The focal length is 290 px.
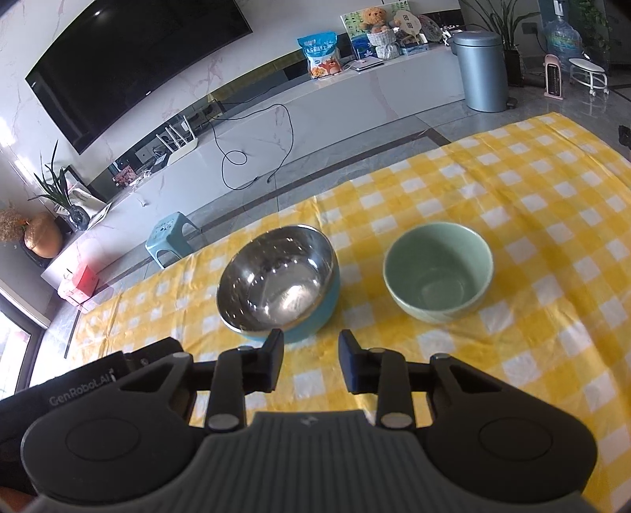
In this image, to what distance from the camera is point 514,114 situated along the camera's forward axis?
3.299 ft

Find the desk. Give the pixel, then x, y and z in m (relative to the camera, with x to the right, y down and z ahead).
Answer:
[532, 190], at (0.280, -0.095, 0.286)

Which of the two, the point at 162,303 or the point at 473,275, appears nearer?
the point at 473,275

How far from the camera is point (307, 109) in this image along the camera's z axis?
121.5 cm

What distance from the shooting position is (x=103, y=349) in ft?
1.415

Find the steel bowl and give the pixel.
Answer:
(278, 278)

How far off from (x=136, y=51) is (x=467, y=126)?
1589mm

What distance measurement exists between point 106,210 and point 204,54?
103.7 centimetres

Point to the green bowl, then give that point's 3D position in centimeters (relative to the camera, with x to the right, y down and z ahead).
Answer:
(438, 272), at (12.3, 0.7, 26.6)

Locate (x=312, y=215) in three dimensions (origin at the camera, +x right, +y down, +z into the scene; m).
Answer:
(0.002, -0.071, 0.415)

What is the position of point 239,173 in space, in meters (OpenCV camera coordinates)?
(-0.347, -0.454, 1.380)

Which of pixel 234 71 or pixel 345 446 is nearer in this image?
pixel 345 446

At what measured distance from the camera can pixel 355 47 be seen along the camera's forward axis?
1.194 metres

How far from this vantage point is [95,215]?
1.482 meters

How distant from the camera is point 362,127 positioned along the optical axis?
4.284 ft

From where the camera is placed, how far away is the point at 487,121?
1.047 m

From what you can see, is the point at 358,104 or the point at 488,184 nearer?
the point at 488,184

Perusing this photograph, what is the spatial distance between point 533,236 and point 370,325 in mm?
205

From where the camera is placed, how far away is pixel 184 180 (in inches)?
53.45

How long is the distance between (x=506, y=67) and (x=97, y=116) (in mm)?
2217
